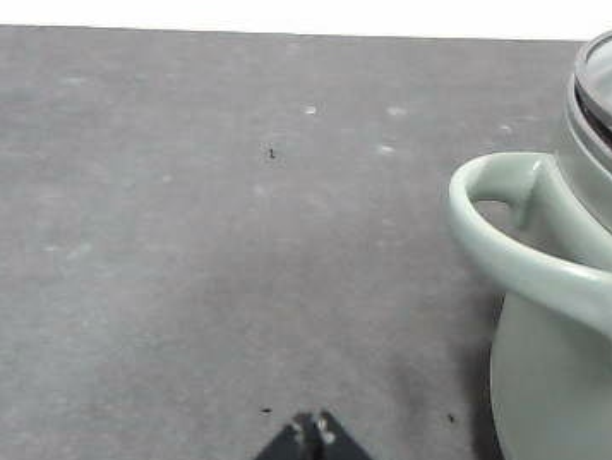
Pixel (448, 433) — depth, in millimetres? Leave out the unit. 296
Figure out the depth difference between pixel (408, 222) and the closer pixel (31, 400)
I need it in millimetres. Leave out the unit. 136
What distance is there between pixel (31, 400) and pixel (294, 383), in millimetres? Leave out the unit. 104
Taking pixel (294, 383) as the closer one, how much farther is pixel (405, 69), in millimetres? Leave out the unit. 348
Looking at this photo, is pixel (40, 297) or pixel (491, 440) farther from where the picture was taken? pixel (40, 297)
